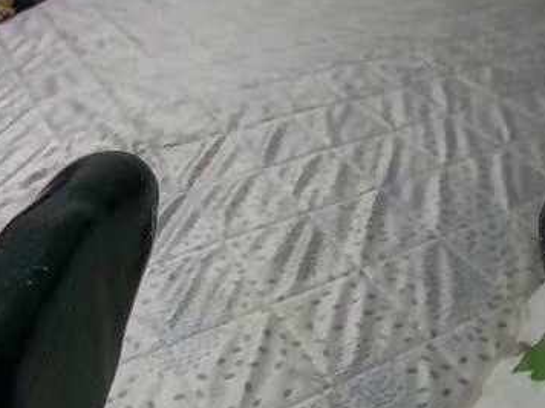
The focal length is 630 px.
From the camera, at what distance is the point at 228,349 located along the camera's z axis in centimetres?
54.5

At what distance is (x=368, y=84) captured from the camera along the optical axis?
0.920 m

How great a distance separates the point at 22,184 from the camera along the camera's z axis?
2.419 ft

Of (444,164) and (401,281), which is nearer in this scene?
(401,281)

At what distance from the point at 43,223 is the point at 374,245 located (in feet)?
1.917

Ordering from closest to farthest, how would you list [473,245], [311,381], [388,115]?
[311,381], [473,245], [388,115]

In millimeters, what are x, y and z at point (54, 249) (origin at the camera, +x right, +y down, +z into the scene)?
(-24, 5, 71)

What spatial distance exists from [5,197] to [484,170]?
55.9 cm

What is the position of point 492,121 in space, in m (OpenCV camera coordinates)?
(0.303, -0.114, 0.834)

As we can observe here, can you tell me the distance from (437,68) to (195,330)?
612mm

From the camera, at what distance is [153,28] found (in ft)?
3.604

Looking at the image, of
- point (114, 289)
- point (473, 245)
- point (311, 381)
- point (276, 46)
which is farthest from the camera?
point (276, 46)

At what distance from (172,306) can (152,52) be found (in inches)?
22.06

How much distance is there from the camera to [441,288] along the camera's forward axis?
595mm

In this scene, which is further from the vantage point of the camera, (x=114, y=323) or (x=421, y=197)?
(x=421, y=197)

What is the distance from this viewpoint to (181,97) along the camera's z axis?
35.30 inches

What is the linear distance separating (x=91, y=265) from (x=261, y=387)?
0.460 m

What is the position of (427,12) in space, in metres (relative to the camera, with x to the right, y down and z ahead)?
(0.296, -0.365, 1.145)

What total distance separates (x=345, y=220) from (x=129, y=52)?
0.535m

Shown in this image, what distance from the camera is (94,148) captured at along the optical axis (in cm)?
79.2

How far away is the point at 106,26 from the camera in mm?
1107

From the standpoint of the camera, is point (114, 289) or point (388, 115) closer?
point (114, 289)

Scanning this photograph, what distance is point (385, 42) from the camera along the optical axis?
1043 mm
